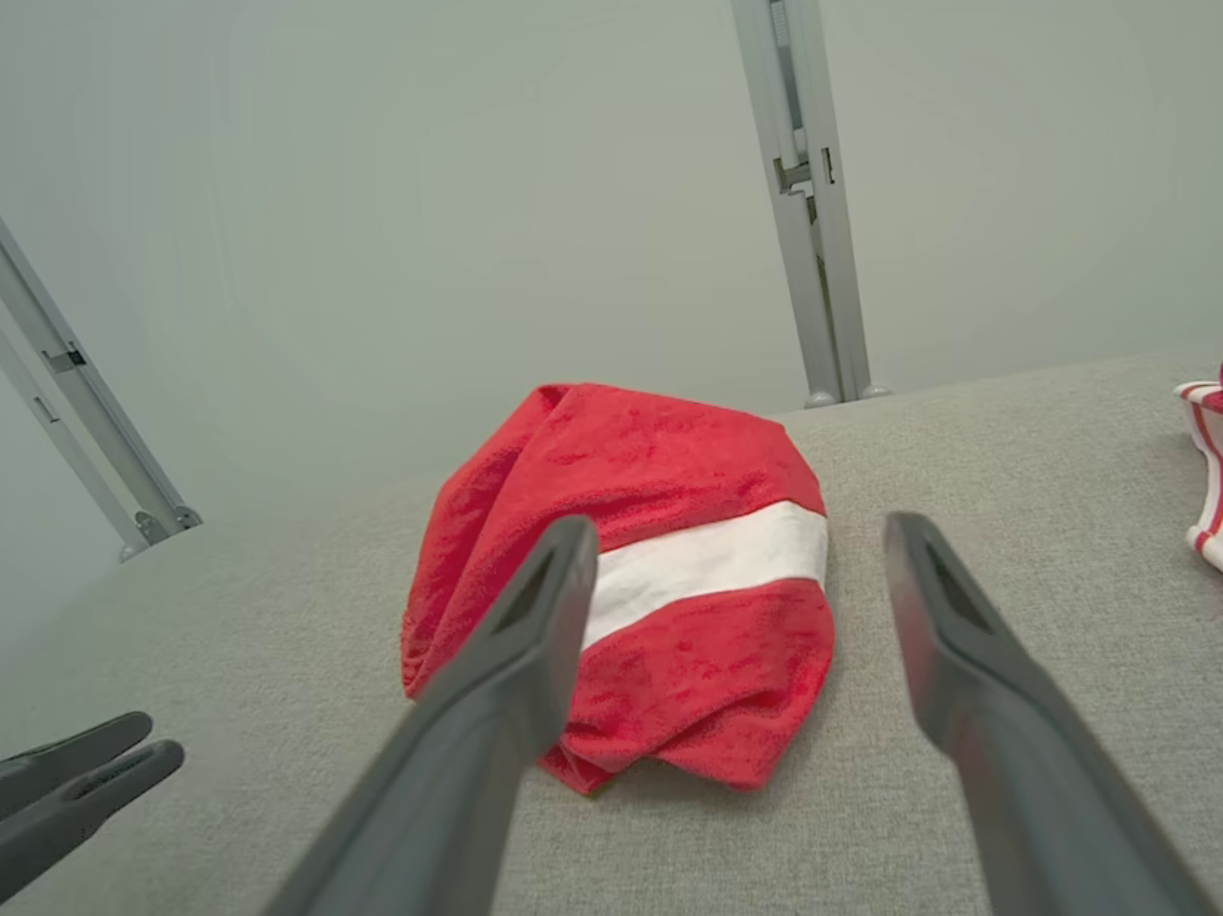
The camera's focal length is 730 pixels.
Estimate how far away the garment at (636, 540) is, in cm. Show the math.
Real size ≈ 15.7 cm
Endpoints: (586, 792), (665, 398)
Size in the image = √((665 - 586)² + (792 - 398)²) = 402 px
Distance from the camera = focal length · real size / size in the image = 730 · 15.7 / 402 = 28.5 cm
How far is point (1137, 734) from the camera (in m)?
0.23
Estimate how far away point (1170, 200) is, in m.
0.69
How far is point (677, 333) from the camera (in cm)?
85.1
